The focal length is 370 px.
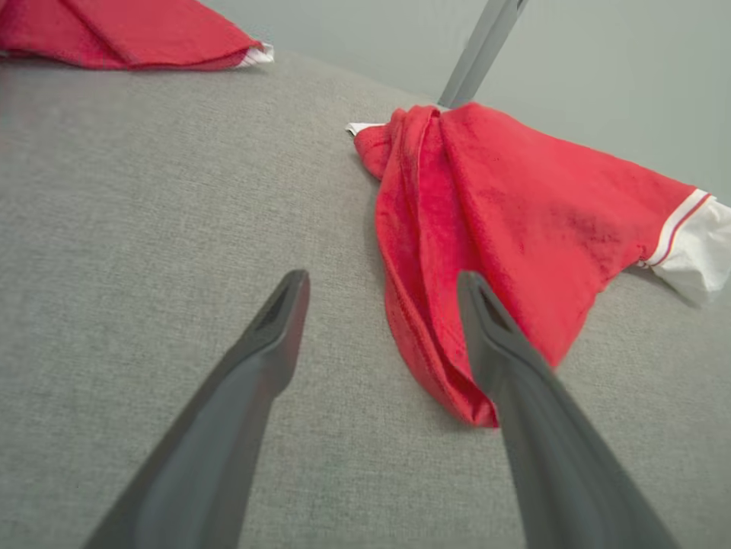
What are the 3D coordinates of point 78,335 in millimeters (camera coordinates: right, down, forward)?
(-117, 25, 151)

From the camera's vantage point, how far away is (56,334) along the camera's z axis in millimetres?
148

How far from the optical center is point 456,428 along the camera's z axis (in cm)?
18.5

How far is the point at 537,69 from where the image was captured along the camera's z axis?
2.214 feet

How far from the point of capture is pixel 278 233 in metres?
0.210

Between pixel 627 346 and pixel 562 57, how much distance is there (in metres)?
0.630

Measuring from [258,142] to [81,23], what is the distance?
141 millimetres

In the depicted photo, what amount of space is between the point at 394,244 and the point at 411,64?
1.890 ft

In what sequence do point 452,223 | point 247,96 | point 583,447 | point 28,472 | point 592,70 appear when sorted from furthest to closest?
point 592,70
point 247,96
point 452,223
point 28,472
point 583,447

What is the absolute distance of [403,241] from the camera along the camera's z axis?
216mm

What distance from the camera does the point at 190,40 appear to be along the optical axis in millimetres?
273

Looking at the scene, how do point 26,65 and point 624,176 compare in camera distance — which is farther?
point 624,176

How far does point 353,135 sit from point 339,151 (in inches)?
1.22

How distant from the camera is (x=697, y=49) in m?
0.648

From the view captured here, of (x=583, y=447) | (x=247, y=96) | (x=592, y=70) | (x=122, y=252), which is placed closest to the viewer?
(x=583, y=447)

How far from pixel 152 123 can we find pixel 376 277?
0.170 metres

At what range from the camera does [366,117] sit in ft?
1.075

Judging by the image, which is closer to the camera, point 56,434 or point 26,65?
point 56,434

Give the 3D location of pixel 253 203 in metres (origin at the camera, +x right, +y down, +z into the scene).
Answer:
(-0.065, -0.042, 0.218)

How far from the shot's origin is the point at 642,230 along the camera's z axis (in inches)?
11.48

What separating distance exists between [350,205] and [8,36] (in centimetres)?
23.2

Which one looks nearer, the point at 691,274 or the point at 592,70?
the point at 691,274

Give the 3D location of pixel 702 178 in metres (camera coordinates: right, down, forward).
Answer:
(0.846, -0.241, 0.888)
